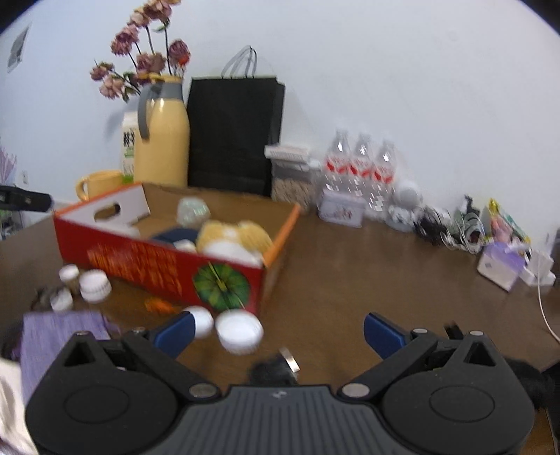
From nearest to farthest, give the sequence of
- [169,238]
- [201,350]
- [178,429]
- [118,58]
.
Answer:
[178,429] → [201,350] → [169,238] → [118,58]

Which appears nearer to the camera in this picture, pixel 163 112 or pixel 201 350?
pixel 201 350

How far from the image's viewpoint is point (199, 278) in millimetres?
243

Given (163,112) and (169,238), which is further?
(163,112)

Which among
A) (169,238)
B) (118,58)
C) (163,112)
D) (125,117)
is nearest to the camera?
(169,238)

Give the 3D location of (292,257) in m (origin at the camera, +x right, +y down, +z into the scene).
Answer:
(0.019, 0.007, 0.407)

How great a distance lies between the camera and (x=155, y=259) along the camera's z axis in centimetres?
24.5

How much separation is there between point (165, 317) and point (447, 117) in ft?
2.613

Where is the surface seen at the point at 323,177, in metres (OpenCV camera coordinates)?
(0.112, -0.193, 0.649)

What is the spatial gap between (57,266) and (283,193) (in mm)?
501

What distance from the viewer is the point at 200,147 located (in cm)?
62.9

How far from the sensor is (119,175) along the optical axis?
1.671 feet

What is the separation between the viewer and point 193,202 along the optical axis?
1.365 feet

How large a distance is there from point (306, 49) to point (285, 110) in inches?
7.75

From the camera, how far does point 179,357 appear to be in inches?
7.99

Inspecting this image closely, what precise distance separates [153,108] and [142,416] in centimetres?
60.7

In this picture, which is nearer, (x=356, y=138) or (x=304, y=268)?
(x=304, y=268)

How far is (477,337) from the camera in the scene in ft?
0.241

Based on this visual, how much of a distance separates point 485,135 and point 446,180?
0.690 feet

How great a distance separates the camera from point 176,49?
0.451 m

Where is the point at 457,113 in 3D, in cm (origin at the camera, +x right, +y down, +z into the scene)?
(50.2, -39.4, 53.2)

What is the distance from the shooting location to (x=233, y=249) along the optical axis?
0.957 ft

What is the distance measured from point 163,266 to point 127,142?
55.4 centimetres
